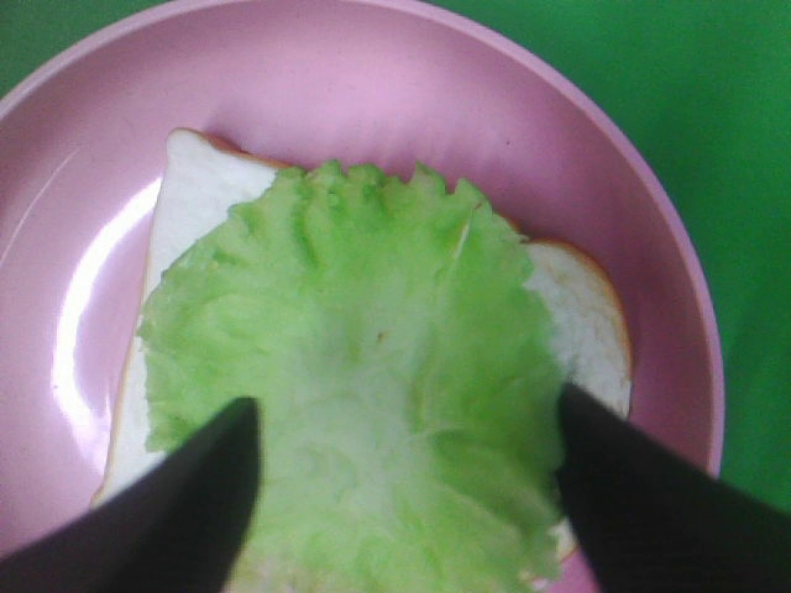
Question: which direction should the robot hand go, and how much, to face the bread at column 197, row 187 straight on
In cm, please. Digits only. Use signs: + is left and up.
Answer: +4.9, +3.7

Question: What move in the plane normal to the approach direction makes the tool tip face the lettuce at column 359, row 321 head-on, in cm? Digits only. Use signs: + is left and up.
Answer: +0.8, +0.7

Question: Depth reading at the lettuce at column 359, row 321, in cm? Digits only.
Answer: 15.2

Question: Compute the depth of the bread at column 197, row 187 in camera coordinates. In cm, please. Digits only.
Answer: 15.5

